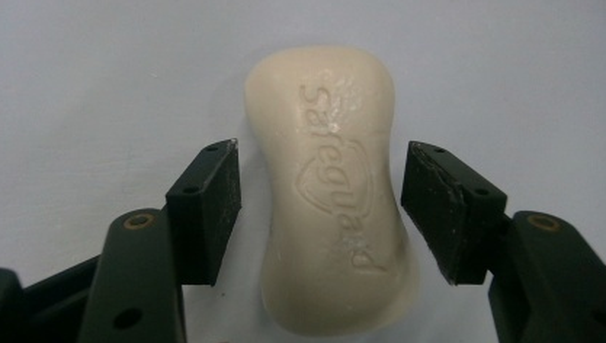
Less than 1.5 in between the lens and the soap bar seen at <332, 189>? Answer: no
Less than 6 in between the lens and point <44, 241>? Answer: yes
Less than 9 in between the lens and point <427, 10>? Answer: yes
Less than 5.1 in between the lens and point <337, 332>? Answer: yes
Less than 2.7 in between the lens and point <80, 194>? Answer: no
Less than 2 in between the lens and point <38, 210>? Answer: no
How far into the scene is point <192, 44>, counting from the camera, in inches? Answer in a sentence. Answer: The distance from the camera to point <192, 44> comes out to 4.9 in.
